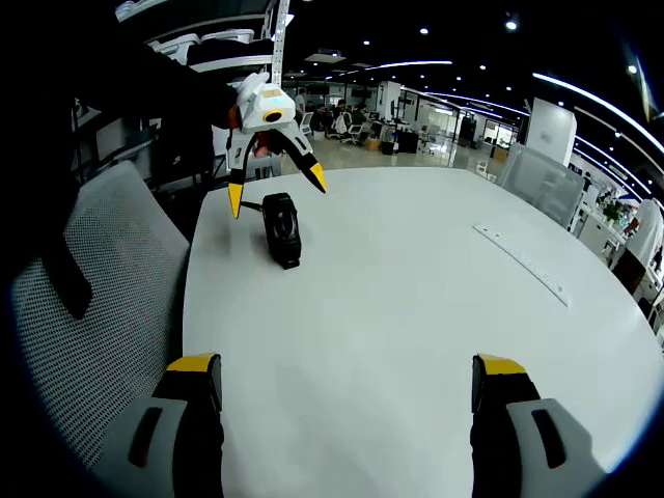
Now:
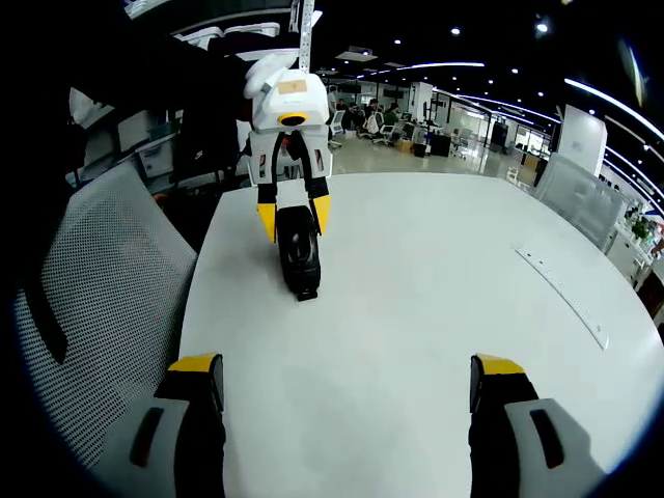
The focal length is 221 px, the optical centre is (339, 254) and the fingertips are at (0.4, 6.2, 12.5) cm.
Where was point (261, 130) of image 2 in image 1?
[248, 129]
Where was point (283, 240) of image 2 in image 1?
[270, 217]
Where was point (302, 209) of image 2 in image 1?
[284, 194]
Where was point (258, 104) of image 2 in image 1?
[247, 108]
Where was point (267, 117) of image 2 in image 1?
[256, 115]
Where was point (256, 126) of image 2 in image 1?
[245, 125]
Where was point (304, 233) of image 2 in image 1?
[287, 212]
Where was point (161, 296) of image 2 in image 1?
[158, 289]
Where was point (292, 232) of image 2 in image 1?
[277, 211]
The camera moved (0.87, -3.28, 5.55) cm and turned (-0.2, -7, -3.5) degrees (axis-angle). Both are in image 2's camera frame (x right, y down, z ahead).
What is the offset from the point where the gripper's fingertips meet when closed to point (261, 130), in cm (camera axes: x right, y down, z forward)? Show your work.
Same point in image 1: (248, 129)
Lens distortion: too large to triangulate
Estimated depth ≈ 19.5 cm
Right of the camera ≈ -8.2 cm
Down from the camera ≈ -13.1 cm
From the fingertips = (right, down, depth) - fingertips = (-8.2, -13.1, 19.5) - (0.4, 6.2, 12.5) = (-8.6, -19.3, 7.0) cm
Would the fingertips close on that exact spot? no
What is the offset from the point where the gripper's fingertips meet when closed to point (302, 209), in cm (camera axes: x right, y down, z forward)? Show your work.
Same point in image 1: (284, 194)
Lens distortion: too large to triangulate
Estimated depth ≈ 25.5 cm
Right of the camera ≈ -4.4 cm
Down from the camera ≈ -5.4 cm
From the fingertips = (right, down, depth) - fingertips = (-4.4, -5.4, 25.5) - (0.4, 6.2, 12.5) = (-4.8, -11.6, 13.0) cm
Would the fingertips close on that exact spot? no
